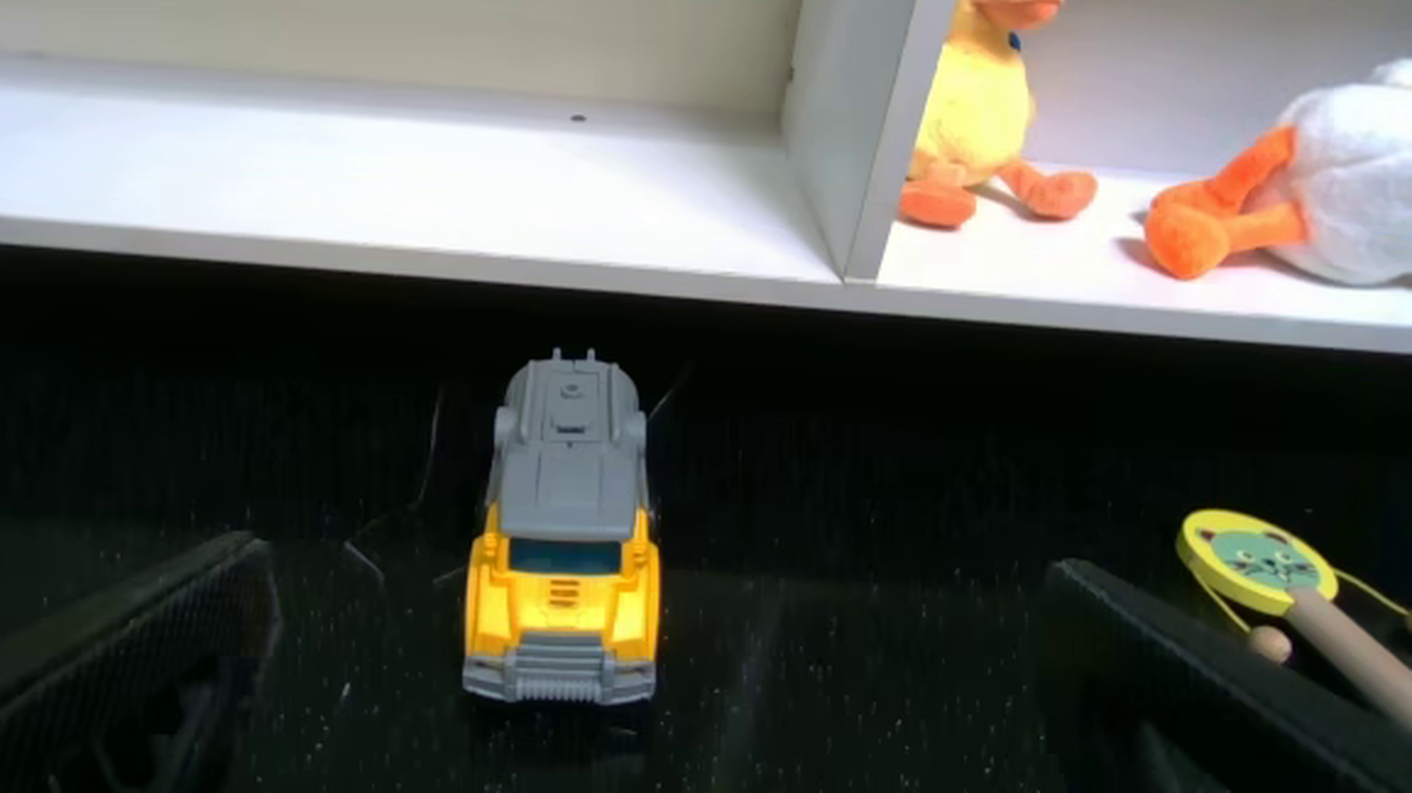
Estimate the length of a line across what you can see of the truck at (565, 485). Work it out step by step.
Physical size ≈ 10.5 cm
Edges: (559, 698), (570, 360)
Size in pixels = sqrt((570 - 559)^2 + (698 - 360)^2) = 338 px
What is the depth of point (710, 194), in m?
0.35
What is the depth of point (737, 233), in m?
0.32
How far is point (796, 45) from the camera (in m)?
0.41
